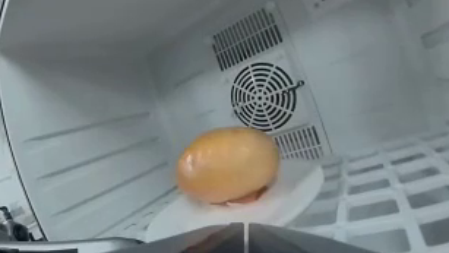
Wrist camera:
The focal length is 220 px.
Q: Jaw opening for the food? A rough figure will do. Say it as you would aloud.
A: Fifty-seven millimetres
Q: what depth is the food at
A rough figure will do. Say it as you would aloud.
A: One hundred fifty-seven millimetres
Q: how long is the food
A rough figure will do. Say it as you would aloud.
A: Eighty millimetres
